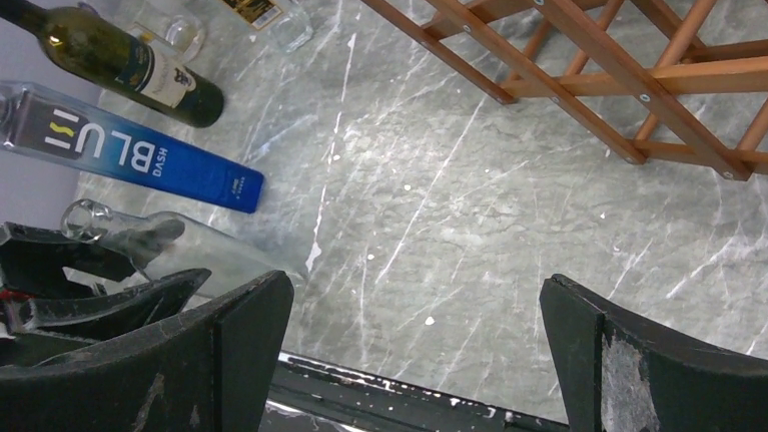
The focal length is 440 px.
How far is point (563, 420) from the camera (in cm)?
42.7
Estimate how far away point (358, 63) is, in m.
0.578
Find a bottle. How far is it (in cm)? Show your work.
Pixel: (86, 45)
Opposite edges: (95, 82), (121, 30)
Span in pixels = √((121 - 95)² + (82 - 30)²) = 58 px
True span ≈ 6.9 cm
Distance = focal length × true span / span in pixels = 440 × 6.9 / 58 = 52.3 cm
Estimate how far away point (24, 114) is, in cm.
35.2
